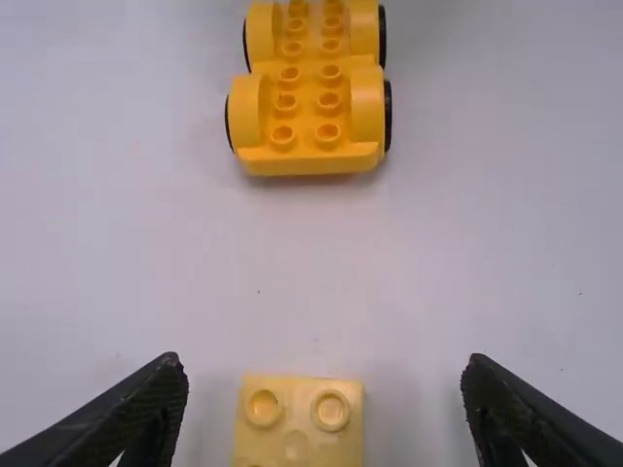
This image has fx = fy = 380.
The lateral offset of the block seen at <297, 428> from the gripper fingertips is 0.006m left.
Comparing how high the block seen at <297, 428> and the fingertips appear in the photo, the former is lower.
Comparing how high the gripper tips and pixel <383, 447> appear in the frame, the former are higher.
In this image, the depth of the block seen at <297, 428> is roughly 0.091m.
